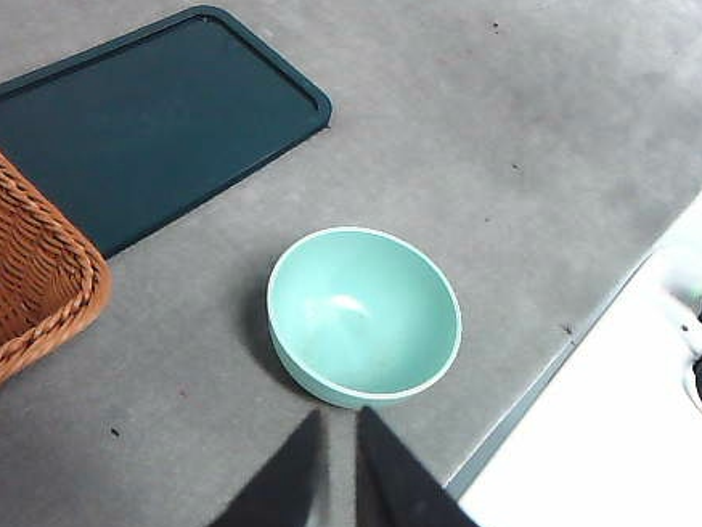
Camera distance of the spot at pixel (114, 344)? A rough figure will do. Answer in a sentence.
The camera's distance to the spot at pixel (114, 344) comes out to 440 mm.
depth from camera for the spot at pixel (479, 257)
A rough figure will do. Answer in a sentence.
The depth of the spot at pixel (479, 257) is 559 mm.
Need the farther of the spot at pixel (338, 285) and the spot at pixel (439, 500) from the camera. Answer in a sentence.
Checking the spot at pixel (338, 285) against the spot at pixel (439, 500), the farther from the camera turns out to be the spot at pixel (338, 285).
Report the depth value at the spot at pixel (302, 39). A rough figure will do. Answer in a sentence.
Along the camera's viewing axis, the spot at pixel (302, 39) is 655 mm out.
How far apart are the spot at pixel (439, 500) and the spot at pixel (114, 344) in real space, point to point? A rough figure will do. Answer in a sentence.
The actual distance between the spot at pixel (439, 500) and the spot at pixel (114, 344) is close to 383 mm.
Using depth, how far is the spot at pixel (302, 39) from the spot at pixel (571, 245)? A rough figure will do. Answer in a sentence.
The distance from the spot at pixel (302, 39) to the spot at pixel (571, 245) is 297 mm.
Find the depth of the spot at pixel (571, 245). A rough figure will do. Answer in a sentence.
Relative to the camera, the spot at pixel (571, 245) sits at a depth of 591 mm.
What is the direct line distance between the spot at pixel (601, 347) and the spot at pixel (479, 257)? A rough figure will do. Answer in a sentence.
The actual distance between the spot at pixel (601, 347) and the spot at pixel (479, 257) is close to 109 mm.
